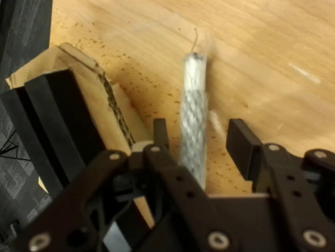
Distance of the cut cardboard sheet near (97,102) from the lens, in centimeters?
Approximately 16 cm.

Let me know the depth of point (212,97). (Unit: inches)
Approximately 7 in.

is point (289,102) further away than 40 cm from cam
No.

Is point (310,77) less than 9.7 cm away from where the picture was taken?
No.

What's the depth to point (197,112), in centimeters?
Approximately 17 cm.

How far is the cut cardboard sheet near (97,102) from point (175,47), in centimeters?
Approximately 7 cm.

